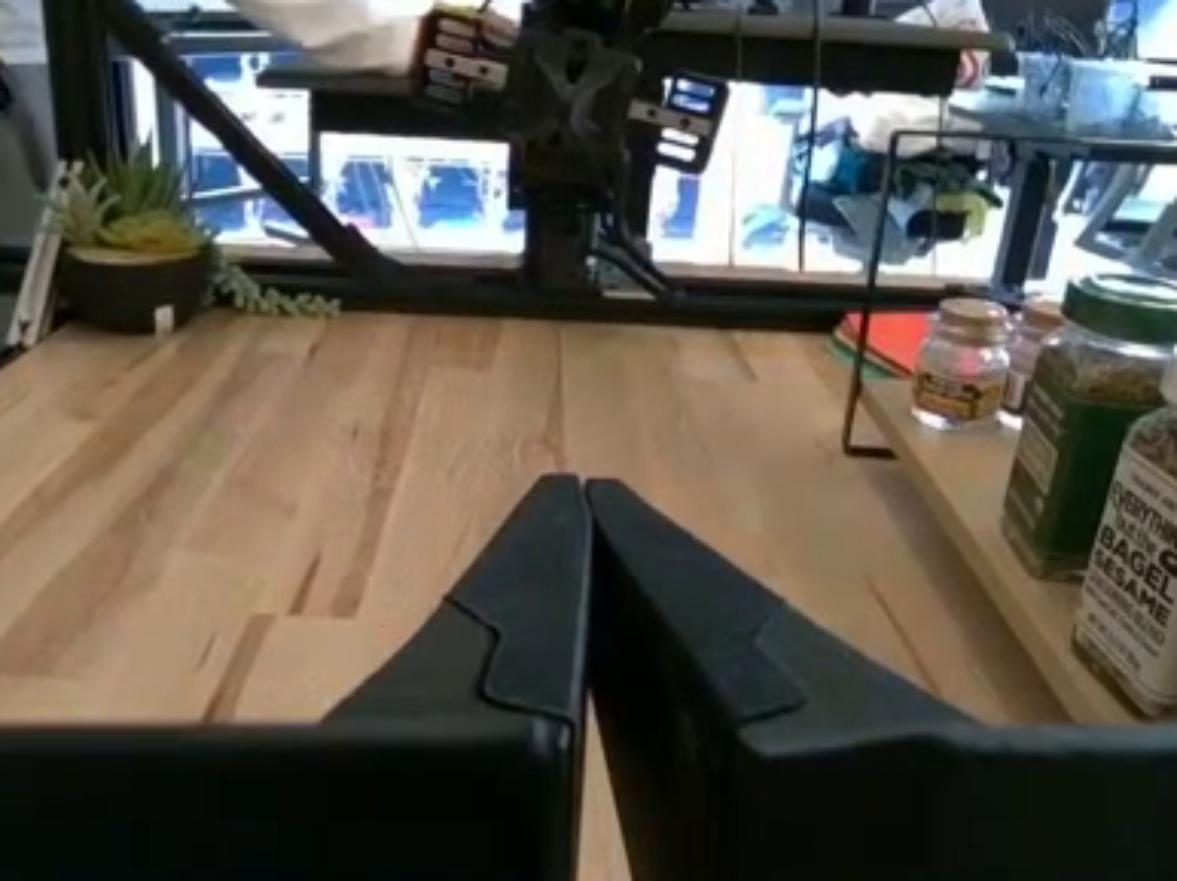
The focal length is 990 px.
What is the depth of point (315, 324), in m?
0.736
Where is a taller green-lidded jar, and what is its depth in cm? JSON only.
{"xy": [1132, 315], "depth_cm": 32.4}
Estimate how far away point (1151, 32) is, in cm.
270.9
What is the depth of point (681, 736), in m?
0.067
